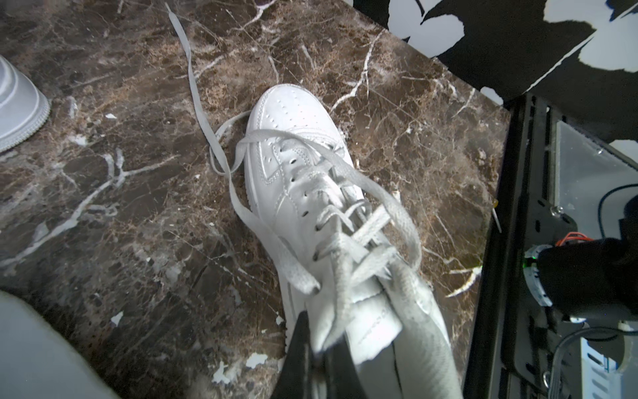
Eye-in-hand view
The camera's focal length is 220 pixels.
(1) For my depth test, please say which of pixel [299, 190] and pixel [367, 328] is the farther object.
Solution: Pixel [299, 190] lies farther out.
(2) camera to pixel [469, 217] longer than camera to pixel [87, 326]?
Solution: Yes
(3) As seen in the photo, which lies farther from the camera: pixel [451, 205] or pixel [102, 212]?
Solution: That would be pixel [451, 205].
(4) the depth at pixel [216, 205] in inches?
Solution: About 7.8 inches.
